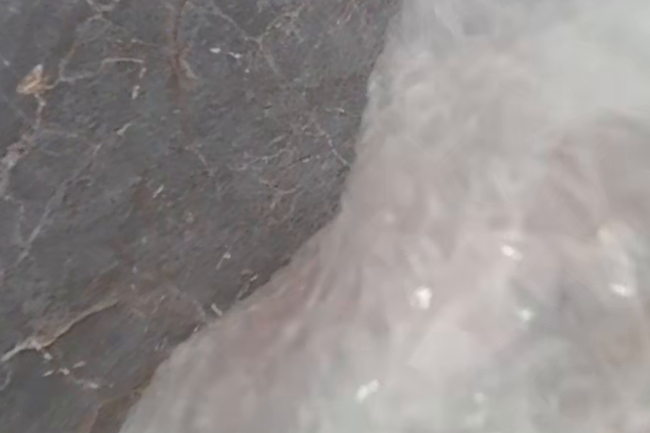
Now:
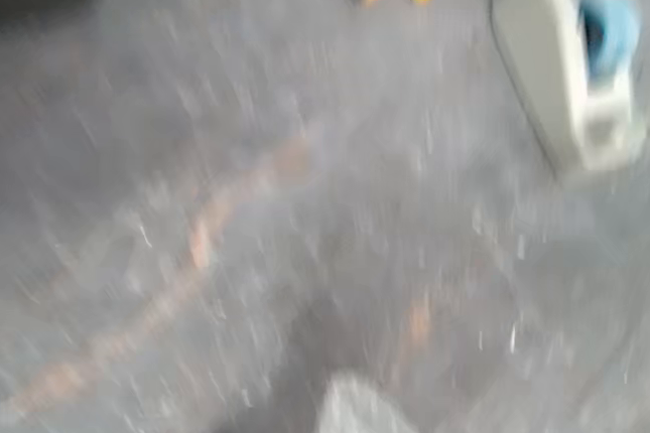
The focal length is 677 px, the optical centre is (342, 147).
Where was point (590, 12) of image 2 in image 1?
out of view
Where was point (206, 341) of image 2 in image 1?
out of view
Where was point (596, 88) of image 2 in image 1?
out of view
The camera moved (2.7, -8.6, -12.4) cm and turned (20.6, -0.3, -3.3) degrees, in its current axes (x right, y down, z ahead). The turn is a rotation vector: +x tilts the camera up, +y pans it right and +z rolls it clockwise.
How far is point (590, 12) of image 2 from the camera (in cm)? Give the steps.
Same point in image 1: out of view, so can't triangulate
Depth by eye ≈ 38.9 cm
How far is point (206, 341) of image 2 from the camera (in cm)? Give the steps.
Same point in image 1: out of view, so can't triangulate
Depth by eye ≈ 29.3 cm
